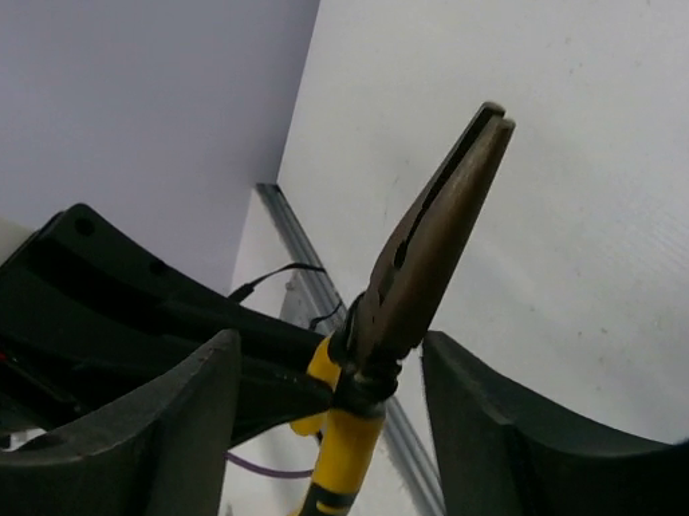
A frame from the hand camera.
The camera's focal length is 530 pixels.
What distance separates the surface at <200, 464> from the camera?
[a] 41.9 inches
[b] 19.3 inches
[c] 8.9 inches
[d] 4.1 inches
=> d
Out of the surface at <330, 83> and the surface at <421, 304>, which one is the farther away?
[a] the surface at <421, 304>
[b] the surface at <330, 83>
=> b
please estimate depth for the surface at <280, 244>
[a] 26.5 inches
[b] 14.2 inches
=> a
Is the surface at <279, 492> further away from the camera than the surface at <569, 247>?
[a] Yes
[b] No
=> a
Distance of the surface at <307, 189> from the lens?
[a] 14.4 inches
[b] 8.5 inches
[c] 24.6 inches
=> c
